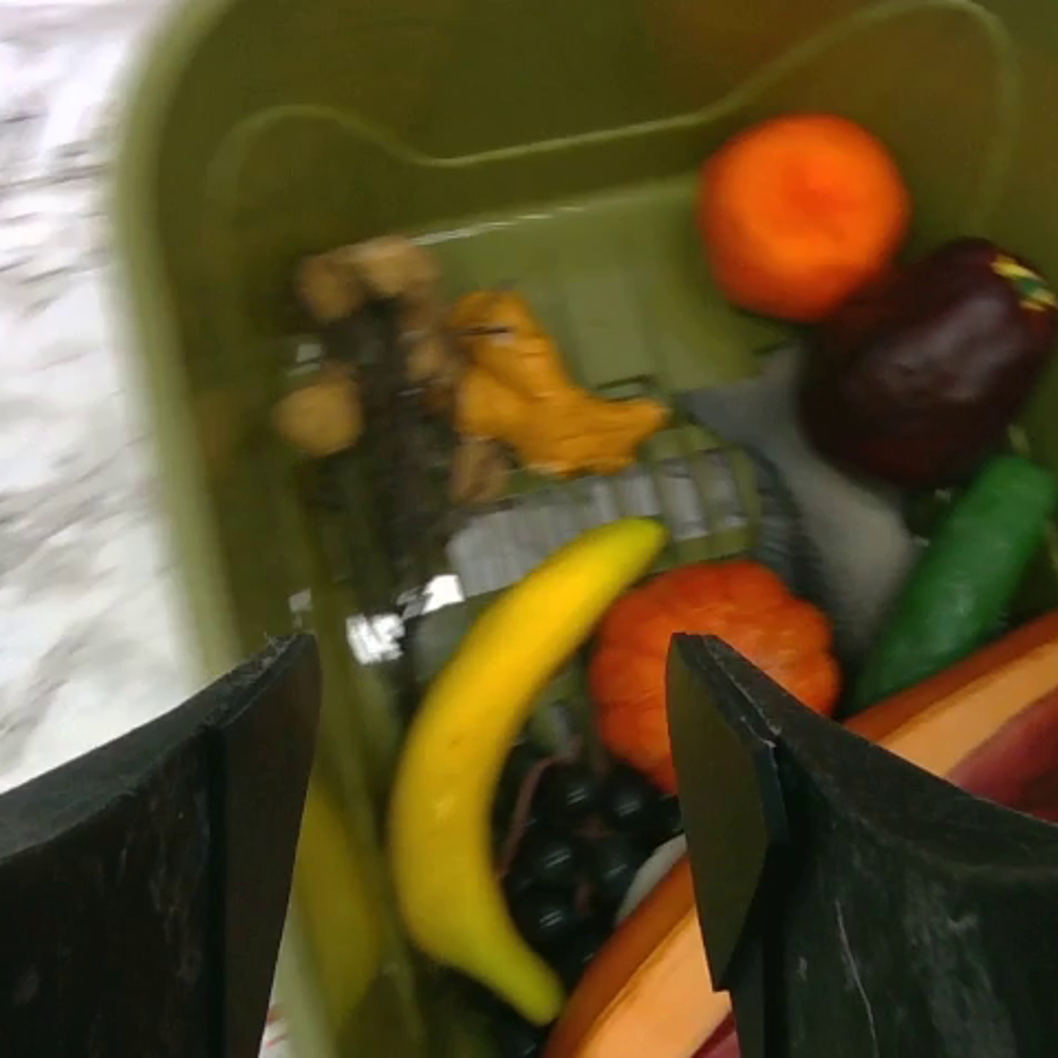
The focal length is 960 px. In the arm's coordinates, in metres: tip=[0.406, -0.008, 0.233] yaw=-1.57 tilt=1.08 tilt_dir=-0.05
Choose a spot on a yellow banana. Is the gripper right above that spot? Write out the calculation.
Yellow banana: at (527, 633)
Going straight down, the gripper lands at: (464, 693)
Error right in the picture ≈ 0.020 m
Error up in the picture ≈ 0.019 m
Picture right, in the arm's axes = (cos(yaw), sin(yaw)) = (cos(-1.57), sin(-1.57)) = (0.001, -1.000)
Picture up, in the arm's axes = (-sin(yaw), cos(yaw)) = (1.000, 0.001)
Move = error right × picture right + error up × picture up = 0.020 × (0.001, -1.000) + 0.019 × (1.000, 0.001) = (0.019, -0.020) m
Goal = tip + move = (0.406, -0.008) + (0.019, -0.020) = (0.425, -0.028) m
Distance to move = √(0.019² + (-0.020)²) = 0.028 m
Lined up (within 0.02 m)? 0.028 ≥ 0.02, so no
